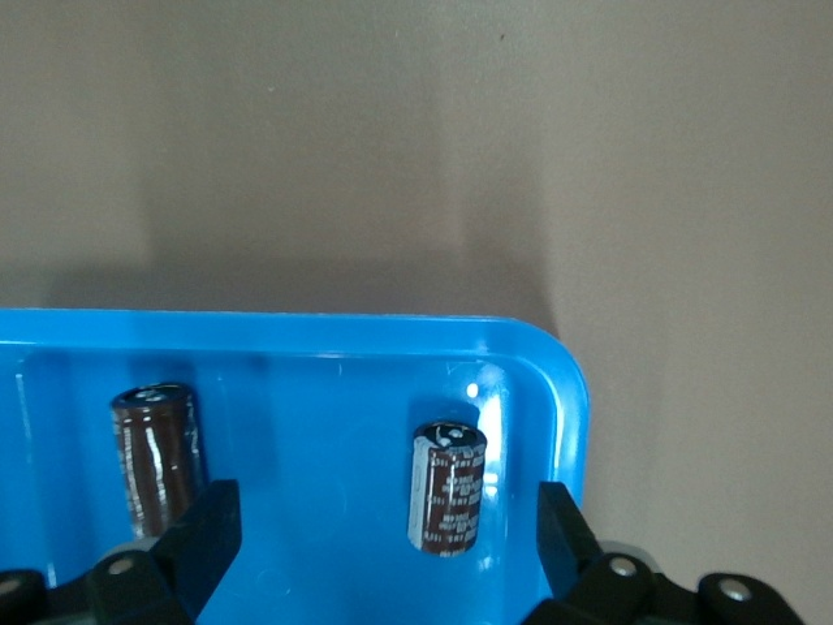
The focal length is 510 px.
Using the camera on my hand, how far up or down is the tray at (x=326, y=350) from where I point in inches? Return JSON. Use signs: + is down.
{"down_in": -2}

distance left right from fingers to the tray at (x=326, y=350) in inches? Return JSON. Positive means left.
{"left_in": 1}

